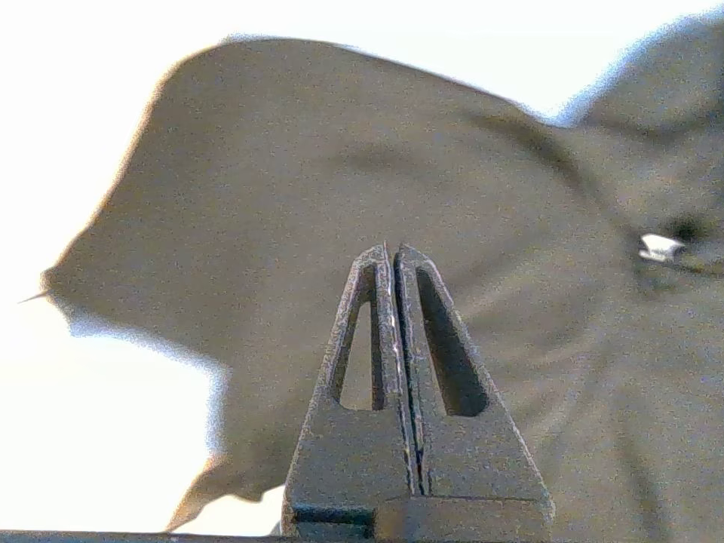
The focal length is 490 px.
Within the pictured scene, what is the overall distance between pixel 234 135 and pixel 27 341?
198mm

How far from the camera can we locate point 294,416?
337 millimetres

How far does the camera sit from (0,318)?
12.55 inches

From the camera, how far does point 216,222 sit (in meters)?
0.318

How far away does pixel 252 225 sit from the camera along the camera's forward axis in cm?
32.1

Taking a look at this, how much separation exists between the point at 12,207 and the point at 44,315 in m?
0.075

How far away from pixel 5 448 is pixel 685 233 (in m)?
0.541

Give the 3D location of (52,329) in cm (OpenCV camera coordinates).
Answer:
(-21.1, 3.9, 32.6)

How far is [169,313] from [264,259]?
0.234ft

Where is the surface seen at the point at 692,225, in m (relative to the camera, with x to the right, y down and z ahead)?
(0.273, -0.038, 0.410)

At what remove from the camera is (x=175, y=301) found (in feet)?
1.037

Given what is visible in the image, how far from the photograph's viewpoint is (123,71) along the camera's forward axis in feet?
1.057

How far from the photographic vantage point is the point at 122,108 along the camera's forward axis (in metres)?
0.325

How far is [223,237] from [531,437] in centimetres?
28.0

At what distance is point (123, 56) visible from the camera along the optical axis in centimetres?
32.0

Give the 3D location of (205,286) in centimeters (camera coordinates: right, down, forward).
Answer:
(-10.2, 1.0, 31.6)

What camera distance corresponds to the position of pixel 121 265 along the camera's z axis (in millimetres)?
317

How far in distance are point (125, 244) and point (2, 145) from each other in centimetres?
10.4
